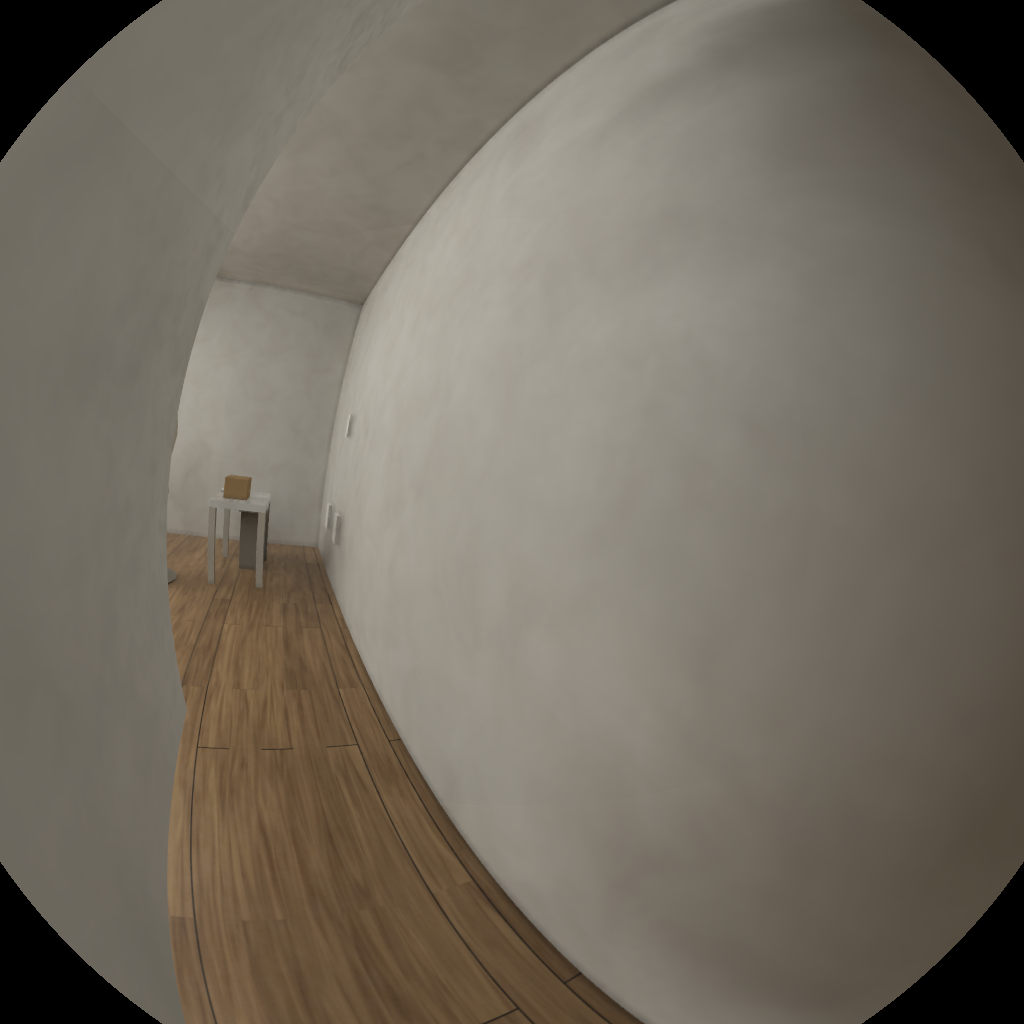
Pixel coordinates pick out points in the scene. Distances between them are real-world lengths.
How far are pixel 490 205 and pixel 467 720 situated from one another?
1.907m

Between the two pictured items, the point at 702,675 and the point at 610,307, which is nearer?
the point at 702,675

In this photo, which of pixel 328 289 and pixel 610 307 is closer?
pixel 610 307

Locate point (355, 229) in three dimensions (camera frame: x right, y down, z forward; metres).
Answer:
(-1.374, -2.480, 2.422)

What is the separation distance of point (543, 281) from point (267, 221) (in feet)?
10.727

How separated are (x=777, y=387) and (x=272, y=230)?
13.163ft

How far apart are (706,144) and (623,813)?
129.7cm

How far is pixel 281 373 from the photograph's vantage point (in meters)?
3.723

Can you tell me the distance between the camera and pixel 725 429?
453 millimetres

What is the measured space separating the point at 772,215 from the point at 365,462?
2.339 m

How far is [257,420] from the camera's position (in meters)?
3.663

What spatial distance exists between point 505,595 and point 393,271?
3164 mm

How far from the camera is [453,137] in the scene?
1408 mm

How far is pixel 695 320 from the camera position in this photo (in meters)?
0.492

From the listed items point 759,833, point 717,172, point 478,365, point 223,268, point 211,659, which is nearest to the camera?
point 759,833

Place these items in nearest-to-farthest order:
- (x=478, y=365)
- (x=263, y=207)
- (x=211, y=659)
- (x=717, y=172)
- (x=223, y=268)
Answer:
(x=717, y=172), (x=478, y=365), (x=211, y=659), (x=263, y=207), (x=223, y=268)

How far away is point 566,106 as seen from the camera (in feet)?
2.700

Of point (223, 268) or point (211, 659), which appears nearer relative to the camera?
point (211, 659)

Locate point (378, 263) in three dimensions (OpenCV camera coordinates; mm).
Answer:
(-1355, -2522, 3044)

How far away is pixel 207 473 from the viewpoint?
11.137ft

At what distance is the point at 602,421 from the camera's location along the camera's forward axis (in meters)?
0.652

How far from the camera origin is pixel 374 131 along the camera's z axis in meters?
1.305

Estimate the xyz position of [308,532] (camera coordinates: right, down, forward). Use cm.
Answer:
(-256.8, 25.9, 423.7)
